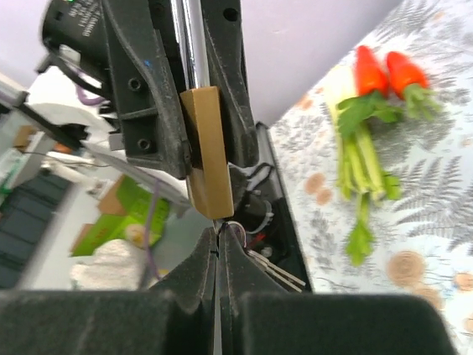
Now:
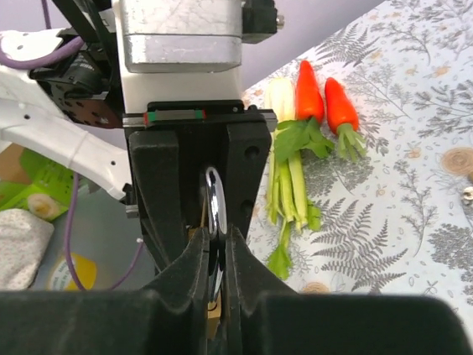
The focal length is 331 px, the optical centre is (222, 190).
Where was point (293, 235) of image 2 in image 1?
[374, 209]
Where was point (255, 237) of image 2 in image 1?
[333, 220]
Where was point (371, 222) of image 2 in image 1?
[461, 175]
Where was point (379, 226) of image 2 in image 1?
[470, 177]
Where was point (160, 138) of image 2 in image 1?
moved
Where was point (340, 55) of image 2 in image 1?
[401, 29]
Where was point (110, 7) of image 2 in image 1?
out of view
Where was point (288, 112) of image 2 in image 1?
[349, 93]
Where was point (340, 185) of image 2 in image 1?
[419, 147]
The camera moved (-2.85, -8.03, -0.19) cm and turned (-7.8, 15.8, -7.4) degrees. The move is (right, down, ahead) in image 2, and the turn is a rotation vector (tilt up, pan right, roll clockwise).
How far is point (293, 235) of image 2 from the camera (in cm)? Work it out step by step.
Same point in image 1: (374, 209)
Lens distortion: small
With the camera's turn undone = (374, 209) rotated by (7.8, -15.8, 7.4) degrees = (273, 176)
Disparity in y = 176 - 235 = -59 px
Pixels from centre = 176 - 190 = -14 px
Depth = (focal length · move down - pixels from centre · move ahead) / disparity = (331 · (-8.03) - (-14) · (-0.19)) / (-59) = (-2657.93 - 2.66) / (-59) = -2660.59 / (-59) = 45.1 cm
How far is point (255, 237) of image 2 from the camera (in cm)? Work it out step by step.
Same point in image 1: (333, 220)
Lens distortion: small
With the camera's turn undone = (333, 220) rotated by (7.8, -15.8, 7.4) degrees = (236, 182)
Disparity in y = 182 - 237 = -55 px
Pixels from centre = 182 - 190 = -8 px
Depth = (focal length · move down - pixels from centre · move ahead) / disparity = (331 · (-8.03) - (-8) · (-0.19)) / (-55) = (-2657.93 - 1.52) / (-55) = -2659.45 / (-55) = 48.4 cm
